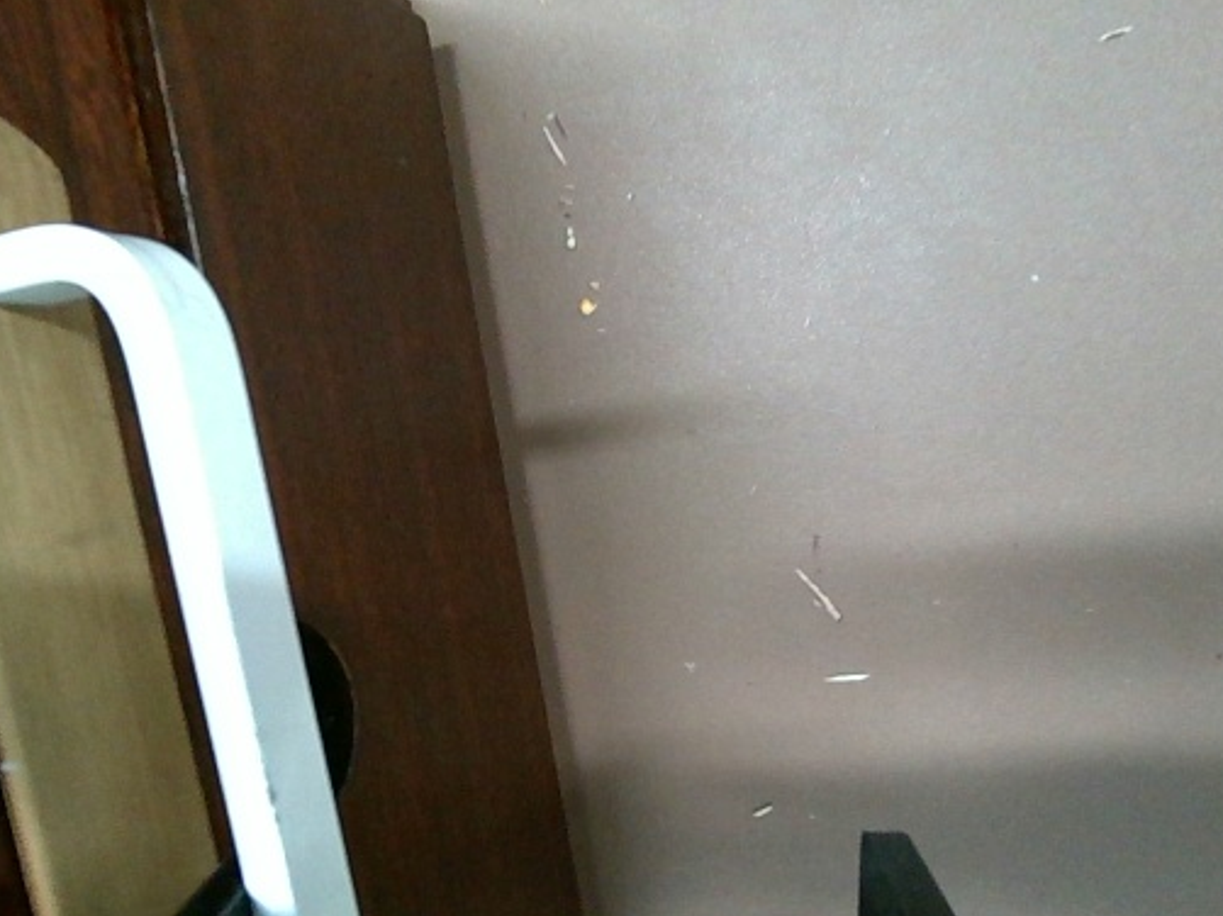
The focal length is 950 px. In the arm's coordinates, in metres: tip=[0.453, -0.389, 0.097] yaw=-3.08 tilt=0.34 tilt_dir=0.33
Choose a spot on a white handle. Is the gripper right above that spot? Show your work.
White handle: pixel (157, 298)
Spot straight below the gripper: (727, 659)
Offset right in the image ≈ -0.039 m
Offset up in the image ≈ 0.096 m
Image right, in the arm's axes = (cos(yaw), sin(yaw)) = (cos(-3.08), sin(-3.08)) = (-0.998, -0.062)
Image up, in the arm's axes = (-sin(yaw), cos(yaw)) = (0.062, -0.998)
Move = offset right × image right + offset up × image up = -0.039 × (-0.998, -0.062) + 0.096 × (0.062, -0.998) = (0.045, -0.093) m
New position = tip + move = (0.453, -0.389) + (0.045, -0.093) = (0.498, -0.482) m
Length of the move = √(0.045² + (-0.093)²) = 0.103 m
Lined up (within 0.02 m)? 0.103 ≥ 0.02, so no
